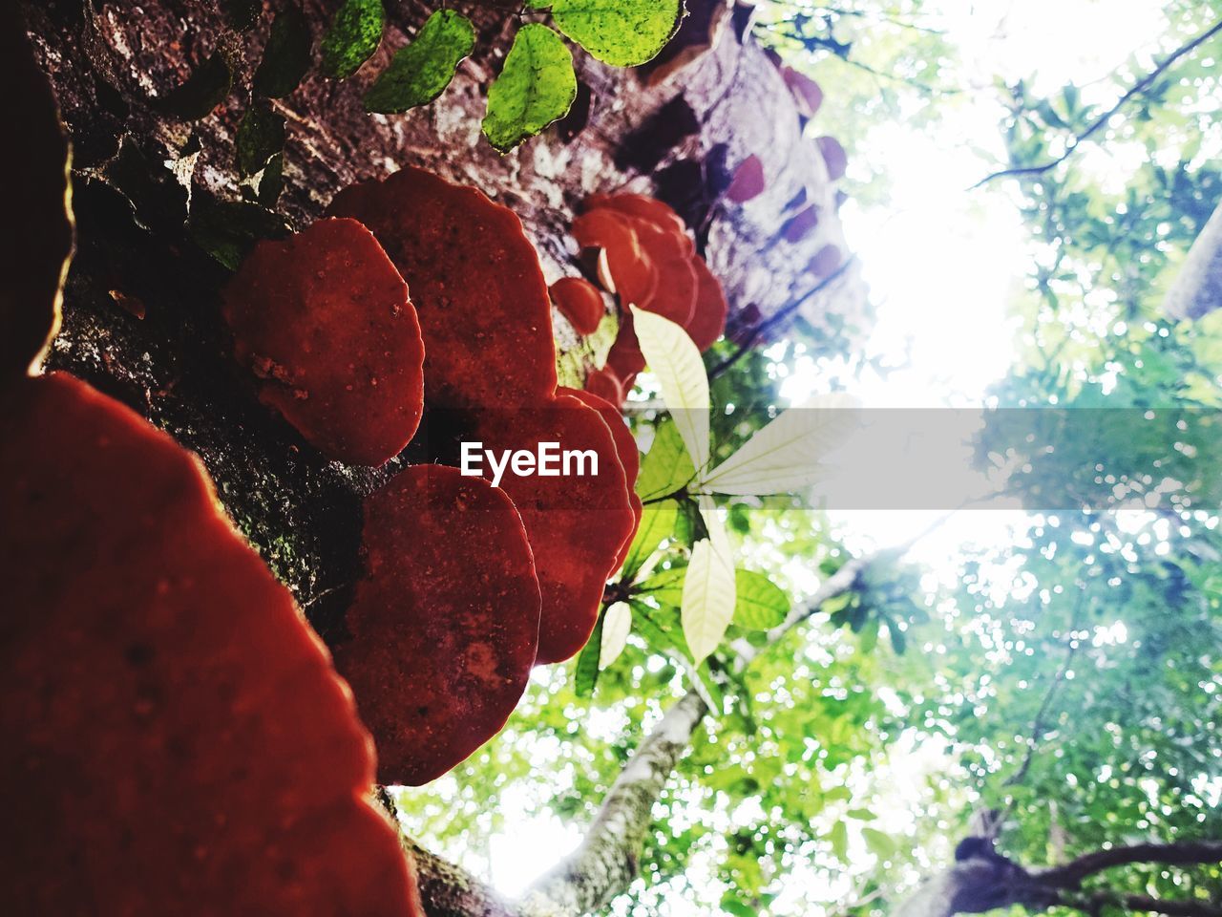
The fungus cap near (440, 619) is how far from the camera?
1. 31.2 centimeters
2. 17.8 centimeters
2
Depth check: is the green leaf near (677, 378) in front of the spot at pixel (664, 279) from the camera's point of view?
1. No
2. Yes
2
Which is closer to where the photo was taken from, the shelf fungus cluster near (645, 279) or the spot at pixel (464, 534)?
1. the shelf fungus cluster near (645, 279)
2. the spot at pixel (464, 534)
2
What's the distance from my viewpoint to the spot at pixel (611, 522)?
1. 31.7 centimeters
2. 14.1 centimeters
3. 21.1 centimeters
3
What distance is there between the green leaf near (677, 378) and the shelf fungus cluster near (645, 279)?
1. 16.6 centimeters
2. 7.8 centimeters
2
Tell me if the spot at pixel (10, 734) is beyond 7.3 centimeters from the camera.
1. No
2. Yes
2
